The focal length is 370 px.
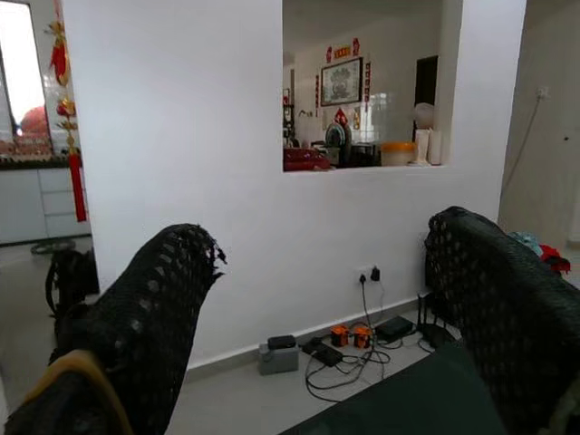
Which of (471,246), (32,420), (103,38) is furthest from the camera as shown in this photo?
(103,38)

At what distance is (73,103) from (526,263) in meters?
1.224

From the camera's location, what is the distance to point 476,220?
0.286ft

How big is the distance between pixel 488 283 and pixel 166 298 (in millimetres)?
64

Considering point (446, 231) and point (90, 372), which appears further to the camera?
point (446, 231)

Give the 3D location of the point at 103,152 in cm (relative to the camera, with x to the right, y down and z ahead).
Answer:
(-56.1, -17.9, 110.6)

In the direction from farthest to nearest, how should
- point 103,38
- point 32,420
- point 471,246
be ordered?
point 103,38, point 471,246, point 32,420

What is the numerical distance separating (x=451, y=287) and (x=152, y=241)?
7.2 cm

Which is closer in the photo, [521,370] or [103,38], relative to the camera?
[521,370]

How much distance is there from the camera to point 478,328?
0.247 feet

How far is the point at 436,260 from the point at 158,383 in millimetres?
71

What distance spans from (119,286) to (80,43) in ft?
3.879

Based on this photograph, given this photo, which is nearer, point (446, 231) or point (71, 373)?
point (71, 373)

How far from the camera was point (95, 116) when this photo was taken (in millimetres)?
1071

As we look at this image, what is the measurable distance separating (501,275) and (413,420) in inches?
15.28

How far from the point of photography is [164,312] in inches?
2.79

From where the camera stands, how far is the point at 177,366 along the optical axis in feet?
0.235

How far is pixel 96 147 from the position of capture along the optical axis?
3.591 ft

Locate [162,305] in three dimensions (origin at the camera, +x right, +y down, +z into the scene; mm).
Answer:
(-25, 18, 71)

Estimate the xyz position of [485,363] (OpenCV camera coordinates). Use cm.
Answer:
(4.0, 3.1, 7.5)

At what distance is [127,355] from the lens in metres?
0.063

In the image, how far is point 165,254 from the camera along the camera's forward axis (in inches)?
3.16

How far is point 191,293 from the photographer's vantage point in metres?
0.084
